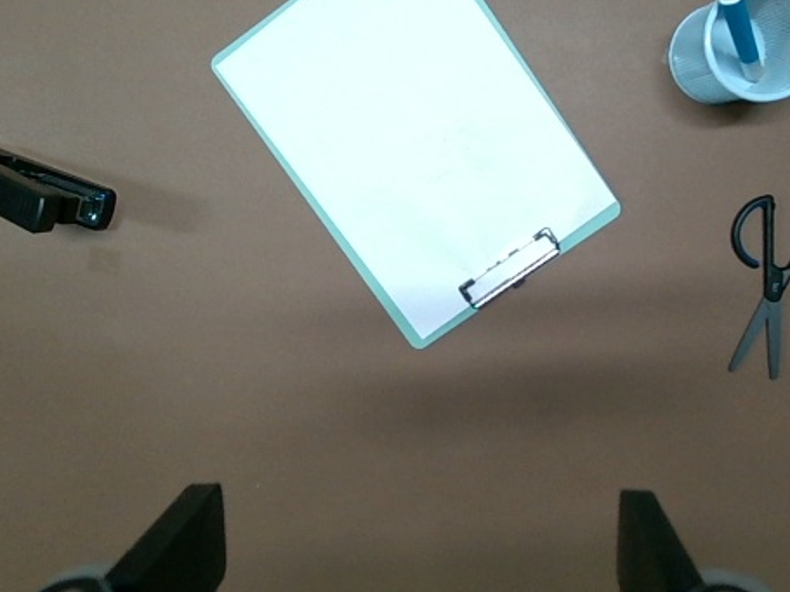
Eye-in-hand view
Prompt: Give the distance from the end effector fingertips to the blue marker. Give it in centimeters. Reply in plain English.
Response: The blue marker lies roughly 41 cm from the fingertips.

